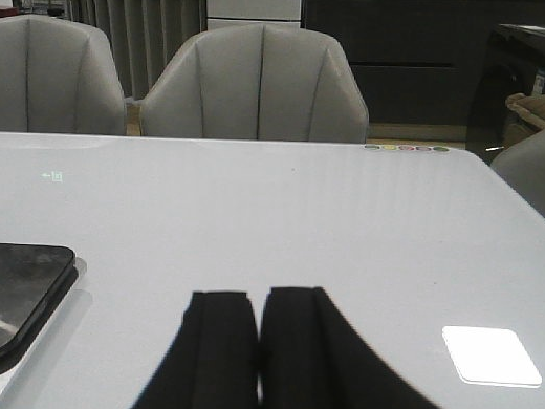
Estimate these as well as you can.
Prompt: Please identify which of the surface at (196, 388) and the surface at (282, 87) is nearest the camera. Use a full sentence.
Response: Comparing the surface at (196, 388) with the surface at (282, 87), the nearer to the camera is the surface at (196, 388).

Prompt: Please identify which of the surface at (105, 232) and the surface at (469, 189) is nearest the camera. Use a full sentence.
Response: Comparing the surface at (105, 232) with the surface at (469, 189), the nearer to the camera is the surface at (105, 232).

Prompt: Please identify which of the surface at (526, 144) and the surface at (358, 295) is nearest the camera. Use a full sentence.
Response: Comparing the surface at (526, 144) with the surface at (358, 295), the nearer to the camera is the surface at (358, 295).

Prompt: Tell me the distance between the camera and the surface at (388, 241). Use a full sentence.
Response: Judging by eye, the surface at (388, 241) is 56.9 centimetres from the camera.

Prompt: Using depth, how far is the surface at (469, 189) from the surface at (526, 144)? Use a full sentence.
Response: The surface at (526, 144) lies at a distance from the surface at (469, 189) of about 13.5 centimetres.

